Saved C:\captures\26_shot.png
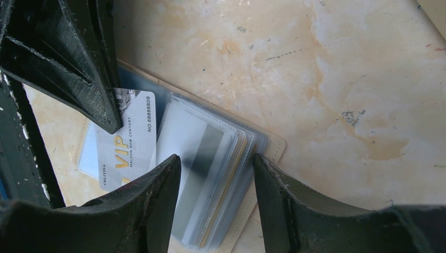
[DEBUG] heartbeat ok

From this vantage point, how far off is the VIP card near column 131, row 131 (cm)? 16.3 centimetres
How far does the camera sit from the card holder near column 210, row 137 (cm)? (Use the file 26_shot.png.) 14.1 centimetres
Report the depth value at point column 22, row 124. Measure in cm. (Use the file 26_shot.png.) 22.9 centimetres
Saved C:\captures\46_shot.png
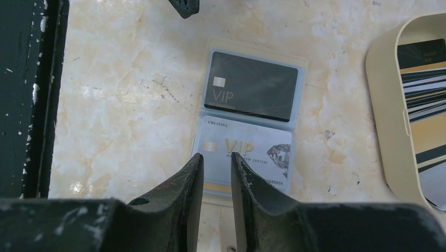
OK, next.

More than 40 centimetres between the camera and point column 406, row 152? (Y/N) N
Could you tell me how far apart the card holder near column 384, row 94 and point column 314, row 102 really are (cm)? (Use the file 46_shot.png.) 6.3 centimetres
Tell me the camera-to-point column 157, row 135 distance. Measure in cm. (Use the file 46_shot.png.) 21.7 centimetres
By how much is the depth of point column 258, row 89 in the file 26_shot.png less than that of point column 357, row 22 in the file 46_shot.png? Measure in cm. 9.6 centimetres
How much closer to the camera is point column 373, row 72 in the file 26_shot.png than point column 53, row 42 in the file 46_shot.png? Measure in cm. 8.0 centimetres
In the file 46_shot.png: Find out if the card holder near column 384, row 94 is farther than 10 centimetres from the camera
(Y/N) Y
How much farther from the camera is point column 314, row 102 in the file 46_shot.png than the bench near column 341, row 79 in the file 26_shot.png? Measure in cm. 10.5 centimetres
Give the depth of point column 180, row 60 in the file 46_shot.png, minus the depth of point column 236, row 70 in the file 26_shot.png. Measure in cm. 6.8 centimetres
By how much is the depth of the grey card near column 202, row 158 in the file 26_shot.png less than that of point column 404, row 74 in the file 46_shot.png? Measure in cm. 8.0 centimetres
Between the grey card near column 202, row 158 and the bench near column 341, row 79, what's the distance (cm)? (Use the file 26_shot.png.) 9.6 centimetres
